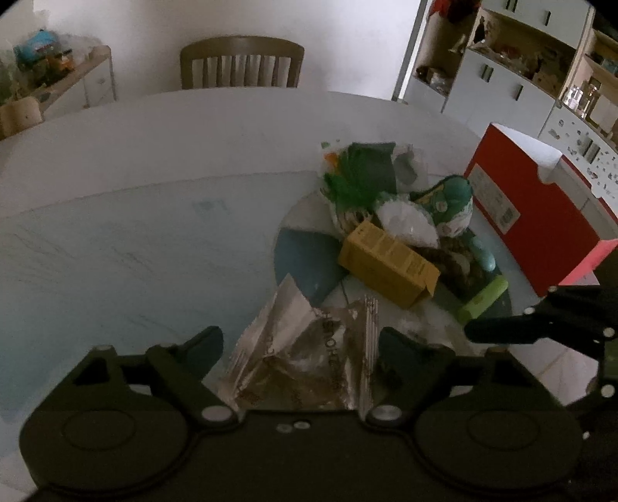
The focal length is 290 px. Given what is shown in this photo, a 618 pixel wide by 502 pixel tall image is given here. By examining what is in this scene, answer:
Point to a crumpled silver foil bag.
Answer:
(301, 347)

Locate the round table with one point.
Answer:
[154,193]

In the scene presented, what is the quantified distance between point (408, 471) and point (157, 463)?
0.154 feet

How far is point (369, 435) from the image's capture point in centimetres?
5.2

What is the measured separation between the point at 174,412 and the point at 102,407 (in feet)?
0.066

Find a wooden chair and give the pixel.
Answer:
(241,65)

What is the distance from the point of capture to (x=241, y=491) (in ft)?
0.117

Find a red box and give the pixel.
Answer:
(541,216)

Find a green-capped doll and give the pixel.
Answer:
(448, 200)

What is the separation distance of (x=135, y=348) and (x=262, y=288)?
0.350ft

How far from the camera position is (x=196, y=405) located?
0.199ft

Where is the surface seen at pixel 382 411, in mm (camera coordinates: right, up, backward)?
(17, -36, -60)

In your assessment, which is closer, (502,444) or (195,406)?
(502,444)

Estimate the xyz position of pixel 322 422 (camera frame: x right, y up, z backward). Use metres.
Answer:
(0.003, -0.036, -0.057)

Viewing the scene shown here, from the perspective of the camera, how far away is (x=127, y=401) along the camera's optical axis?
0.179 feet

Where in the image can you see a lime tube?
(483, 301)

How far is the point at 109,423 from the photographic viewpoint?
0.147 ft

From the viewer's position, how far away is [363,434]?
5.2 cm

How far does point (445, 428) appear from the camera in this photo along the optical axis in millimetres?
49

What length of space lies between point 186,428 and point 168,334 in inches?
5.86

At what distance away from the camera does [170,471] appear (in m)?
0.037
